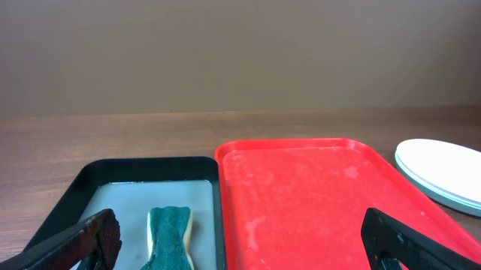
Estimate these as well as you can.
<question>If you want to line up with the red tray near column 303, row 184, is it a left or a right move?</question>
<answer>right</answer>
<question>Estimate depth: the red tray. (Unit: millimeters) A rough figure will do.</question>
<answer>382 mm</answer>
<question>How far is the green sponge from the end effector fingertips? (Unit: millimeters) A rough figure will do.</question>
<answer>202 mm</answer>
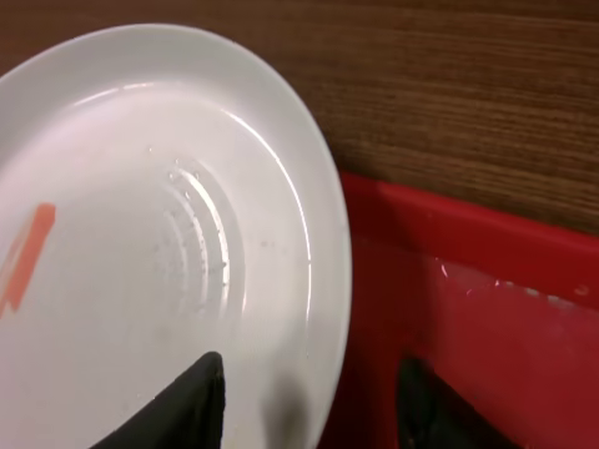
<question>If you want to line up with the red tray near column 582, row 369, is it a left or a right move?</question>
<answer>right</answer>
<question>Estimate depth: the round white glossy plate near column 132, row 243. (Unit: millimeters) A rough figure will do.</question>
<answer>144 mm</answer>
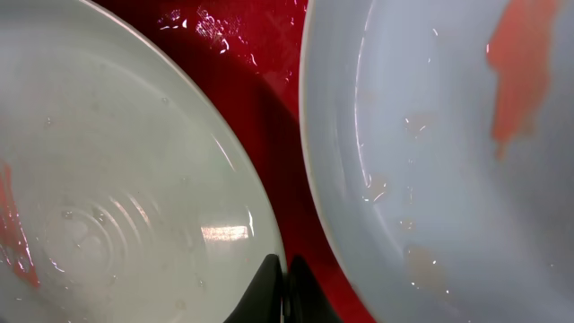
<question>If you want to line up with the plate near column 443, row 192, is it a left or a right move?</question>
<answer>right</answer>
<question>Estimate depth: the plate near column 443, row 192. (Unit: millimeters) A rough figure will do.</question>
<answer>86 mm</answer>
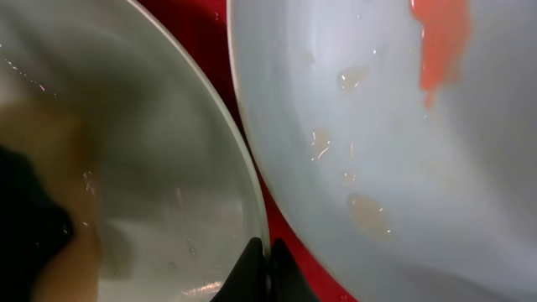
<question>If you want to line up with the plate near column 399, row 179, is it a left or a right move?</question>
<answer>right</answer>
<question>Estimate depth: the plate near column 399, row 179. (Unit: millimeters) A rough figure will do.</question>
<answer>91 mm</answer>
